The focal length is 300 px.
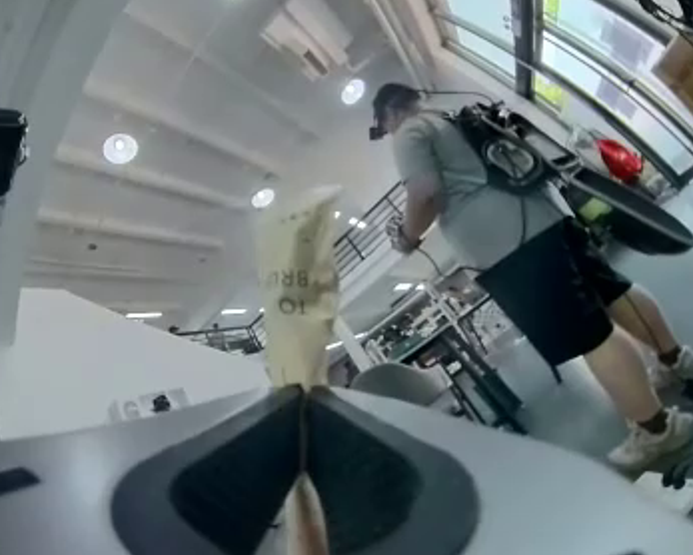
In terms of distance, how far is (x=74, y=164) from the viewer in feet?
13.371

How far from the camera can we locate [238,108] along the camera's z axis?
200.06 inches

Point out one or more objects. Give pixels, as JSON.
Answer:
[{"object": "toothbrush", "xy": [296, 284]}]

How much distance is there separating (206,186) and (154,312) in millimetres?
4520

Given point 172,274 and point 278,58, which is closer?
point 278,58

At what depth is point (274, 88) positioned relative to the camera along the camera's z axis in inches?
197.01

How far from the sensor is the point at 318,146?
696.0 cm

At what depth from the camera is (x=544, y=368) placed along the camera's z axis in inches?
83.90

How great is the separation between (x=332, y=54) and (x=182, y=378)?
5794 mm

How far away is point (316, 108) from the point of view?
590.3 centimetres

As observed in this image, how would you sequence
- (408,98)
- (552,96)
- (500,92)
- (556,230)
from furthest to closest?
(500,92) → (552,96) → (408,98) → (556,230)

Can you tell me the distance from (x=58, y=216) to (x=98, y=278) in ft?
7.248

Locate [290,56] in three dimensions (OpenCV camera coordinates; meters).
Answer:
(-0.849, -3.585, 4.042)

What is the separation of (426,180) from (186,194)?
676.7 centimetres

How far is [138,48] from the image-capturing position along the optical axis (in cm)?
317.8

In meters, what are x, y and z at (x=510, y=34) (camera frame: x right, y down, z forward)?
(2.304, -3.138, 3.039)

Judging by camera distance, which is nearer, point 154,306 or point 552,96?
point 552,96

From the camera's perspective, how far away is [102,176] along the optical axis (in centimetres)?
466.8
